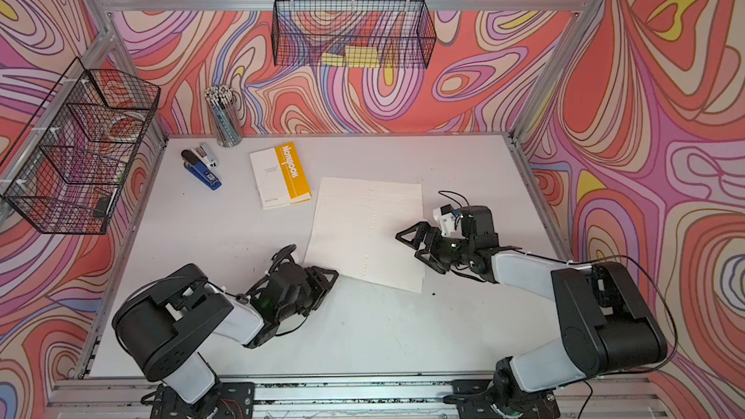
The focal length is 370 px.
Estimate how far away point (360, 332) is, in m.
0.844
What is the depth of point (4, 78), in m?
0.654
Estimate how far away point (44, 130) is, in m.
0.708
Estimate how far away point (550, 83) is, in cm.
108.5
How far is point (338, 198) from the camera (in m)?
1.061
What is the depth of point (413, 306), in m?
0.878
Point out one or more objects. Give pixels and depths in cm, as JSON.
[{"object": "blue stapler", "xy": [190, 160], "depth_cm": 108.6}, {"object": "small white eraser", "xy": [202, 148], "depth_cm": 115.6}, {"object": "mesh pencil cup", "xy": [220, 98], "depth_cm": 106.7}, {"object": "yellow sticky notes", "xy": [351, 57], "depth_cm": 83.7}]
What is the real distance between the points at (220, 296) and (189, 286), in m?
0.045
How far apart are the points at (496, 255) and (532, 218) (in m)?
0.465
